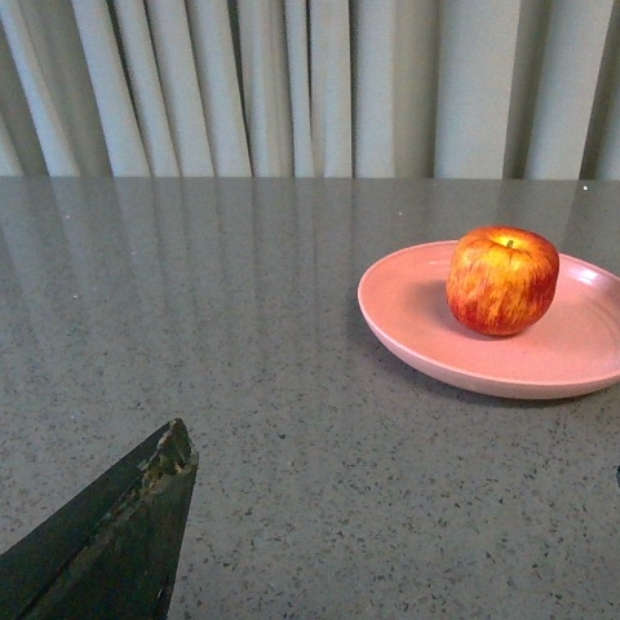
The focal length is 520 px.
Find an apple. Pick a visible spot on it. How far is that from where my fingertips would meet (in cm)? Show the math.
Where the fingertips would meet: at (396, 426), depth ≈ 10.2 cm
Apple: at (501, 280), depth ≈ 30.6 cm
Forward = object depth - fingertip depth = 30.6 - 10.2 = 20.4 cm
Right of the fingertips ≈ 8.1 cm
Down from the fingertips ≈ -4.3 cm
Distance = sqrt(forward^2 + right^2 + down^2) = sqrt(20.4^2 + 8.1^2 + (-4.3)^2) = 22.4 cm
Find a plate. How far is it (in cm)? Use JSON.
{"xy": [597, 335], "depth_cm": 34.4}
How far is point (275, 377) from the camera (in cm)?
31.1
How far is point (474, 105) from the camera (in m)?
0.67
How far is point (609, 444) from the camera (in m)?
0.26
